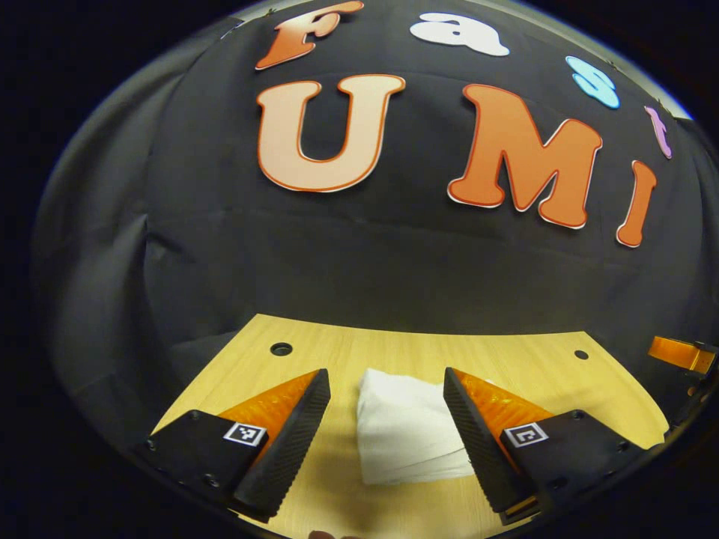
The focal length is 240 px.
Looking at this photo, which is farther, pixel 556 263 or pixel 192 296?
pixel 192 296

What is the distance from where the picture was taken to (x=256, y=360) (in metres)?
0.487

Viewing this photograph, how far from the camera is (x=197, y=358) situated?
1.756 feet

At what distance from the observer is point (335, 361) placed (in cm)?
50.3

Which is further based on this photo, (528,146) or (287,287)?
(287,287)

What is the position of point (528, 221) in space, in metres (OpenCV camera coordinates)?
(0.340, -0.116, 0.391)

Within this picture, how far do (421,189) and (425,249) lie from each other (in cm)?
13.8

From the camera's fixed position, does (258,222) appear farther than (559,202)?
Yes

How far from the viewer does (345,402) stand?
38.3 cm

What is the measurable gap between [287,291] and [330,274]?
132 millimetres

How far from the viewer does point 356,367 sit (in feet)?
1.596

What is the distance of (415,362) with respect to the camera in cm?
49.8

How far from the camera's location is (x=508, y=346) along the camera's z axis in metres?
0.520

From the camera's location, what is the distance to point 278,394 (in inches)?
4.28

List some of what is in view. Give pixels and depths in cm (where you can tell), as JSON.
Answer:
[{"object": "light wooden worktop", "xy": [529, 366], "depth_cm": 43.0}, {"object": "trousers", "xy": [407, 439]}]

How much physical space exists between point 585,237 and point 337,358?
26.81 inches

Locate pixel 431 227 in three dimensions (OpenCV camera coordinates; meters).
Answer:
(0.137, -0.092, 0.442)

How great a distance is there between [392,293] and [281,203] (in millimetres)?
338
